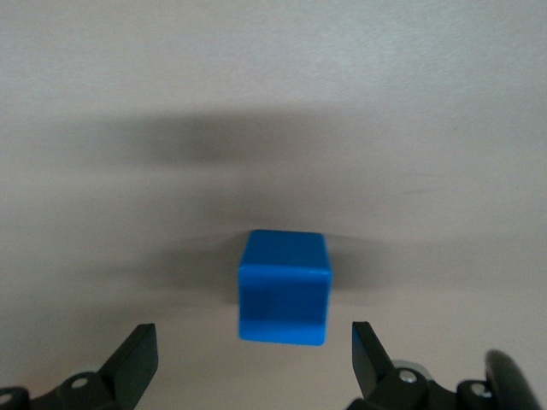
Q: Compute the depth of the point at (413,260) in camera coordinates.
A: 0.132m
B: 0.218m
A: B
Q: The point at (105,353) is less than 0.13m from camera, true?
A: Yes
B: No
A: B
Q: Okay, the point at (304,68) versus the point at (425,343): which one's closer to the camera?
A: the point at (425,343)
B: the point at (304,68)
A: B
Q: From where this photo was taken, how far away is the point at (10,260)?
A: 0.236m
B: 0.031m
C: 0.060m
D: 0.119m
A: A
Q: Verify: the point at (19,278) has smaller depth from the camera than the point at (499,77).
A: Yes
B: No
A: B
